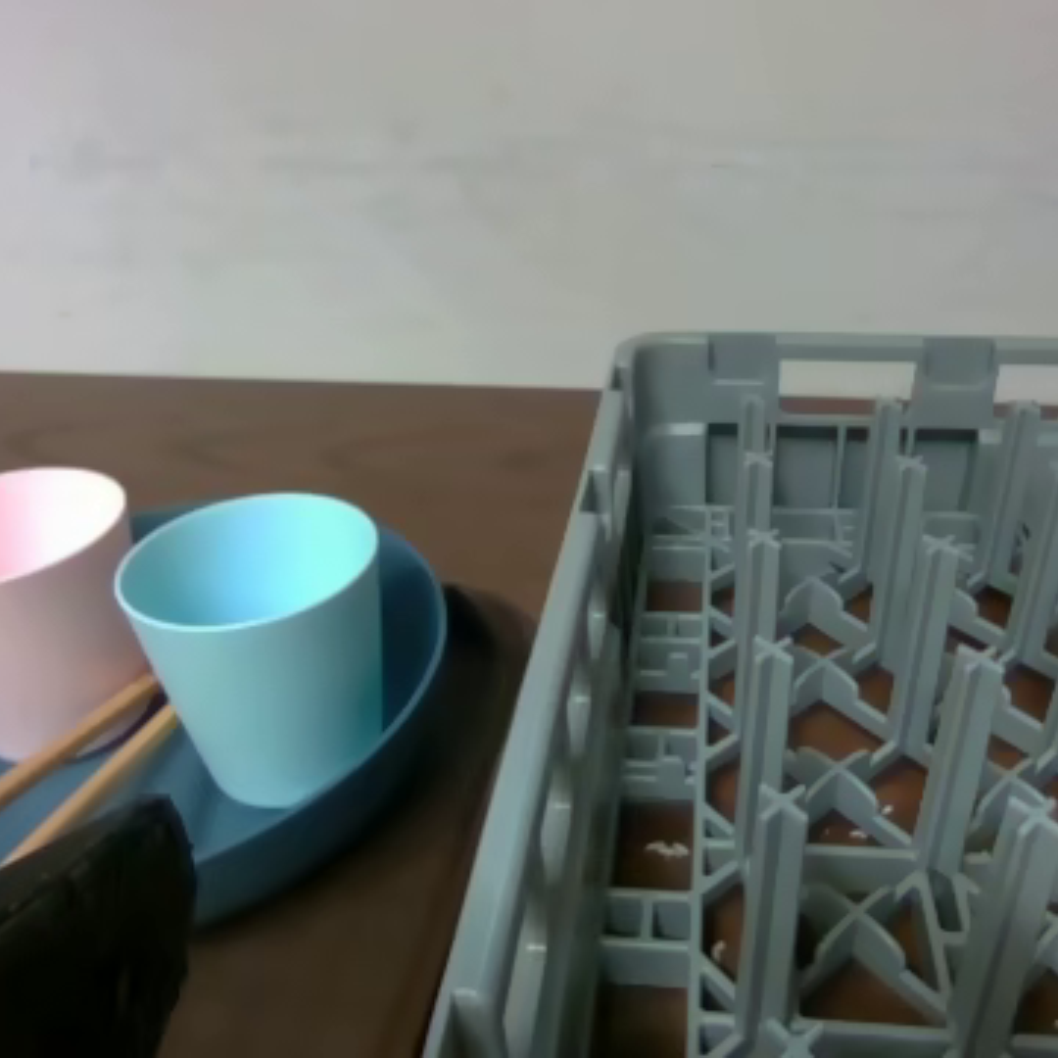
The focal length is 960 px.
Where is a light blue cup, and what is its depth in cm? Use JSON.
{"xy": [245, 583], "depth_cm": 31.6}
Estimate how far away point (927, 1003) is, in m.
0.243
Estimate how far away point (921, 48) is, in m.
0.503
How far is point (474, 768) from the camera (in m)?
0.333
